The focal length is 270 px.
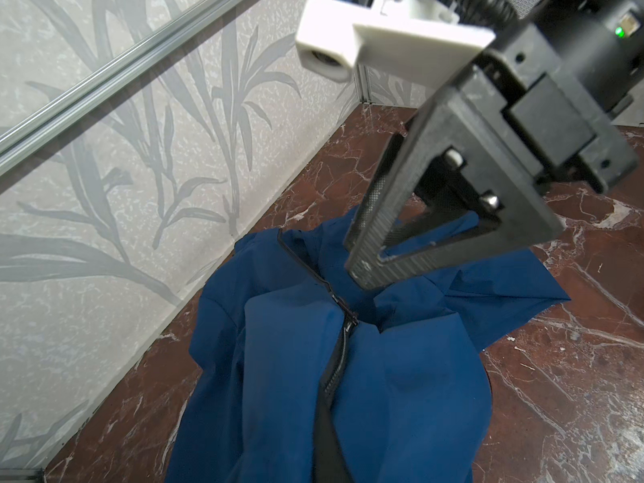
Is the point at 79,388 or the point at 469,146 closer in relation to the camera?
the point at 469,146

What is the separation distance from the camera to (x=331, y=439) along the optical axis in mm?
66

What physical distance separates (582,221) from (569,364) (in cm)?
23.0

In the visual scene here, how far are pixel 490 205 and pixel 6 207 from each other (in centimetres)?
59.0

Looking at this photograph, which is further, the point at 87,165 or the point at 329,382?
the point at 87,165

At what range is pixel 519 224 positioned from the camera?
0.110 metres

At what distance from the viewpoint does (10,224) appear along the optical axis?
37.7 centimetres

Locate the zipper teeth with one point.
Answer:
(334, 378)

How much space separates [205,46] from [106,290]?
485 millimetres

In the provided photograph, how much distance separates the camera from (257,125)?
657mm

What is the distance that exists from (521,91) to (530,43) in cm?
1.4

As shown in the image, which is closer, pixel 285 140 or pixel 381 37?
pixel 381 37

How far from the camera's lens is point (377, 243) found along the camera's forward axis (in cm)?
12.7

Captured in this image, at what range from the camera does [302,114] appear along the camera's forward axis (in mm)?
753

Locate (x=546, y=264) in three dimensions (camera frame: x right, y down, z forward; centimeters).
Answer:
(34.9, 3.4, 44.5)

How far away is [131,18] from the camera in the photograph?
413mm

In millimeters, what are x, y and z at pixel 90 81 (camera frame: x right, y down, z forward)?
(-339, -219, 374)

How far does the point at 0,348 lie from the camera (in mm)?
409
